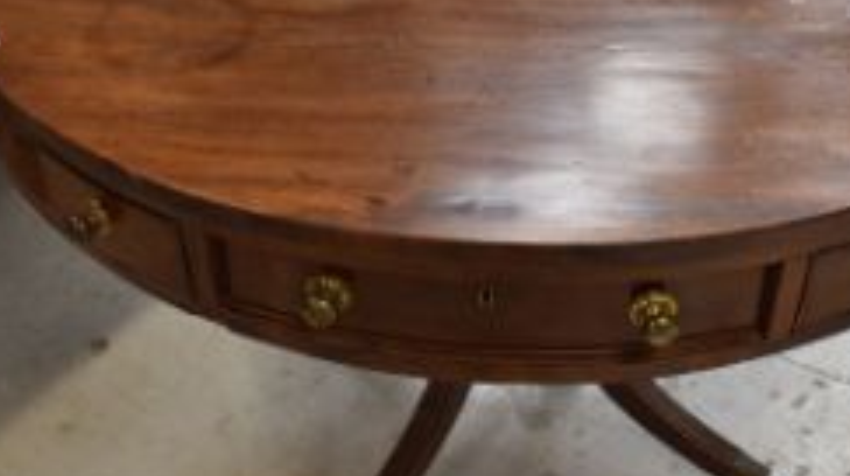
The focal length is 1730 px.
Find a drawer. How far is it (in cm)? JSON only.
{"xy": [487, 302], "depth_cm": 146.5}
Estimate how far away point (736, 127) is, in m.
1.513
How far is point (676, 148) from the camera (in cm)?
149.0
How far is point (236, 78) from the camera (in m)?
1.558
